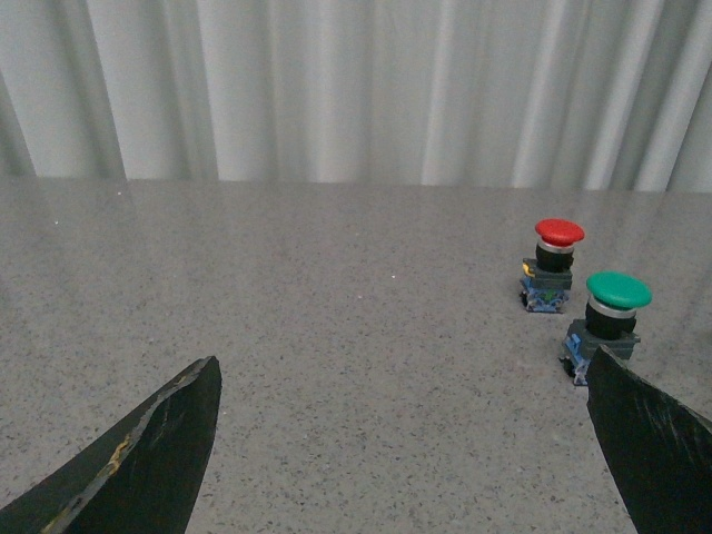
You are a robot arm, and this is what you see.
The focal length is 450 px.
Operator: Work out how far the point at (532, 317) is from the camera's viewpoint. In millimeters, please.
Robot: 383 mm
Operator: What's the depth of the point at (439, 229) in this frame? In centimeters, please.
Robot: 54.5 cm
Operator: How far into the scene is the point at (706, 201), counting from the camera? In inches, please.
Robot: 25.3 in
